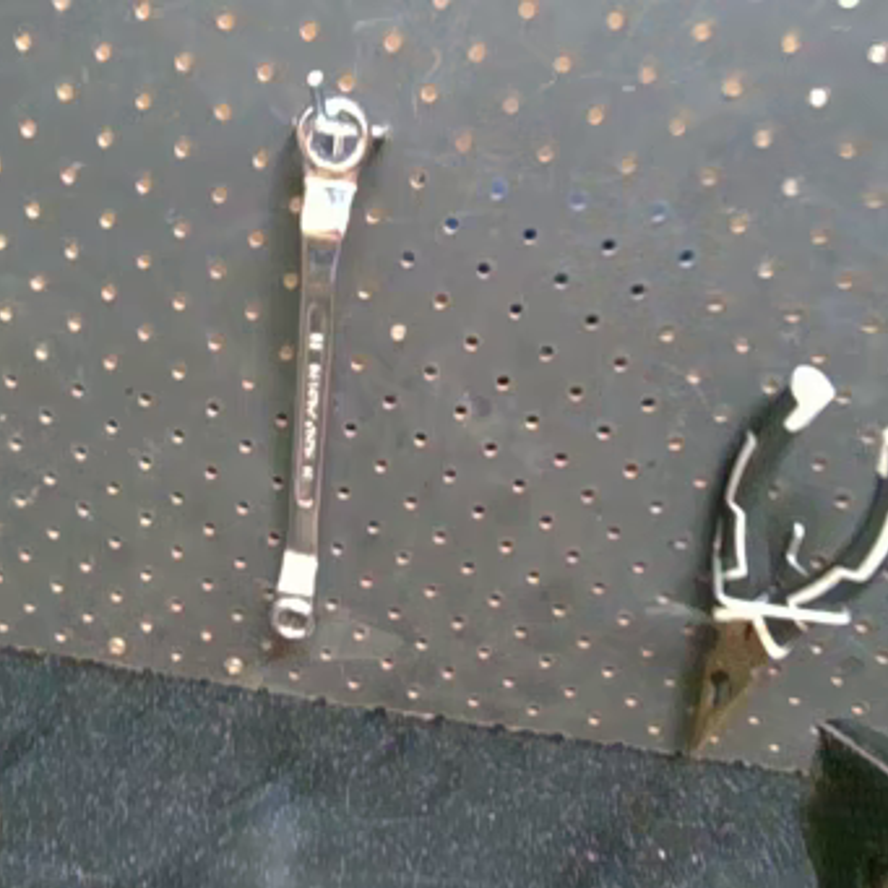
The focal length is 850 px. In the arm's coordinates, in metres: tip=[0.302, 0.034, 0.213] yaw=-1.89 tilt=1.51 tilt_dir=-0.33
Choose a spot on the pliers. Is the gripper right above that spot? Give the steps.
Pliers: at (772, 600)
Where the gripper would land: below the picture
Offset right in the picture ≈ 0.140 m
Offset up in the picture ≈ 0.176 m
Picture right, in the arm's axes = (cos(yaw), sin(yaw)) = (cos(-1.89), sin(-1.89)) = (-0.314, -0.949)
Picture up, in the arm's axes = (-sin(yaw), cos(yaw)) = (0.949, -0.314)
Move = offset right × picture right + offset up × picture up = 0.140 × (-0.314, -0.949) + 0.176 × (0.949, -0.314) = (0.123, -0.188) m
New position = tip + move = (0.302, 0.034) + (0.123, -0.188) = (0.425, -0.154) m
Distance to move = √(0.123² + (-0.188)²) = 0.225 m
Lined up (within 0.02 m)? 0.225 ≥ 0.02, so no
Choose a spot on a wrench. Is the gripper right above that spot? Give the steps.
Wrench: at (337, 139)
Where the gripper would land: below the picture
Offset right in the picture ≈ -0.032 m
Offset up in the picture ≈ 0.217 m
Picture right, in the arm's axes = (cos(yaw), sin(yaw)) = (cos(-1.89), sin(-1.89)) = (-0.314, -0.949)
Picture up, in the arm's axes = (-sin(yaw), cos(yaw)) = (0.949, -0.314)
Move = offset right × picture right + offset up × picture up = -0.032 × (-0.314, -0.949) + 0.217 × (0.949, -0.314) = (0.216, -0.038) m
New position = tip + move = (0.302, 0.034) + (0.216, -0.038) = (0.518, -0.004) m
Distance to move = √(0.216² + (-0.038)²) = 0.219 m
Lined up (within 0.02 m)? 0.219 ≥ 0.02, so no
